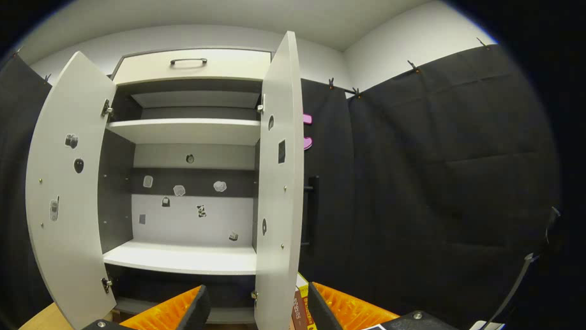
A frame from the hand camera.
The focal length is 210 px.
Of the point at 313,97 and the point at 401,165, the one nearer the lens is the point at 401,165.
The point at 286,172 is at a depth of 302 mm.
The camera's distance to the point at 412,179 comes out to 816 mm.
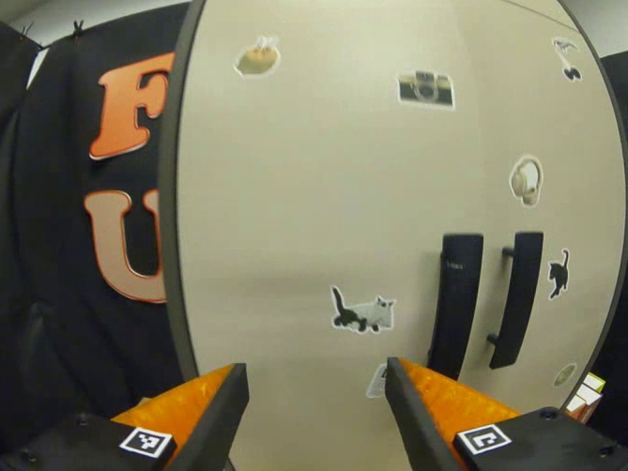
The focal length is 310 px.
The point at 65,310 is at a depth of 585 mm.
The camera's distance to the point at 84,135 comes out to 557 mm.
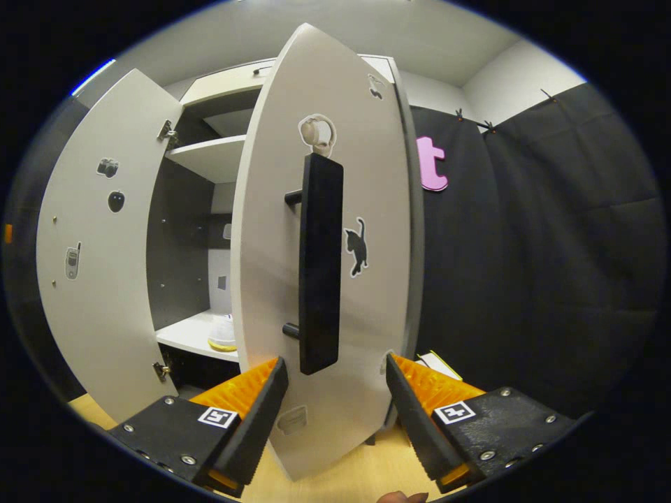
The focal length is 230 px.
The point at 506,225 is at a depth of 779 mm.
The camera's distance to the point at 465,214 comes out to 779 mm.
